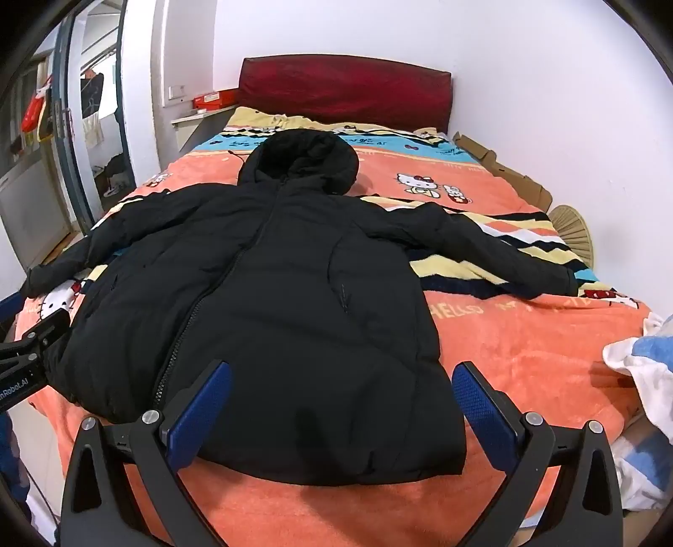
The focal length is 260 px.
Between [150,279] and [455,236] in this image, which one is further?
[455,236]

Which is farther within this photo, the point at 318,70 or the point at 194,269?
the point at 318,70

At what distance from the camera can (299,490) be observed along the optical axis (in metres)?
0.154

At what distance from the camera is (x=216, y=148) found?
1069 millimetres

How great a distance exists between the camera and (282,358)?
198 millimetres

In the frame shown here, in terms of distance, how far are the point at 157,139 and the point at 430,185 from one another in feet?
4.918

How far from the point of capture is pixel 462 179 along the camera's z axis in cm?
89.8

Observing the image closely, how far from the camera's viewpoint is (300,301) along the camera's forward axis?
0.263m

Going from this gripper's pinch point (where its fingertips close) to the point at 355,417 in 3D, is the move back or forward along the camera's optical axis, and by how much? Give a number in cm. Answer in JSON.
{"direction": "forward", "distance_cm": 3.5}

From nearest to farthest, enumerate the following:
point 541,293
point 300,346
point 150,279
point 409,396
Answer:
point 409,396, point 300,346, point 150,279, point 541,293

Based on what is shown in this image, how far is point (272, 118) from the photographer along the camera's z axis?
1.410 metres

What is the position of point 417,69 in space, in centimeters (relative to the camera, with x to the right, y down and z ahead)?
(51.3, -148.4, 125.0)

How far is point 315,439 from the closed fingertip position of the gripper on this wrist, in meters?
0.073

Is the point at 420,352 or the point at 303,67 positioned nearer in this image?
the point at 420,352

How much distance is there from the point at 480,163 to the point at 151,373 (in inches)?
58.93

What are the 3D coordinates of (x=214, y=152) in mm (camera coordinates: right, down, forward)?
(-618, -650, 1017)

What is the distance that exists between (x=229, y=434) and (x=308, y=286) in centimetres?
17.8

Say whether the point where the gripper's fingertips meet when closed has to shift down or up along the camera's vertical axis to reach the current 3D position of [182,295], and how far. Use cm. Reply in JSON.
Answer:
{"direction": "up", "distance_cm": 2.8}

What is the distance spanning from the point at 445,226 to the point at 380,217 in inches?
5.32

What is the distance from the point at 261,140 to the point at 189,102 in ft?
2.505

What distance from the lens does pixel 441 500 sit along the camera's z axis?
0.147 metres

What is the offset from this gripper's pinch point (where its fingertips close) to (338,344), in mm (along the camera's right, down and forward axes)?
(-5, 13, 90)

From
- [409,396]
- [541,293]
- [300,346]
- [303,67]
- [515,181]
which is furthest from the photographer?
[303,67]

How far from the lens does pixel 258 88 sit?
131.4 cm

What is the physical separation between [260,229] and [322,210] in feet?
0.468

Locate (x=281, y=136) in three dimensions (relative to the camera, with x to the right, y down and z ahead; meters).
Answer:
(-0.167, -0.413, 0.611)

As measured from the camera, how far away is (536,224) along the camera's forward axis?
591 mm
